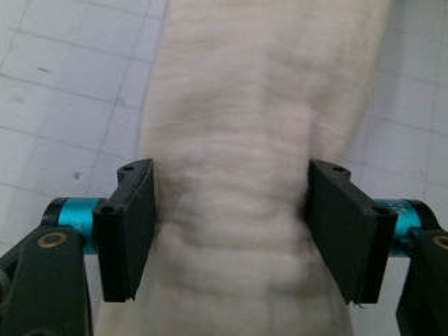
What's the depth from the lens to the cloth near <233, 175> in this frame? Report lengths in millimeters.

86 mm

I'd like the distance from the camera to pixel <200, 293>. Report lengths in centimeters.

8.1 cm

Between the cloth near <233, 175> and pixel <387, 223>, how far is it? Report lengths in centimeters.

3.8 cm

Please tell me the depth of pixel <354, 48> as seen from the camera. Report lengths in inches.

3.9 in

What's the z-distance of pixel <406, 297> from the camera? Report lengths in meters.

0.068 m

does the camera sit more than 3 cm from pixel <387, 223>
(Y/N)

Y

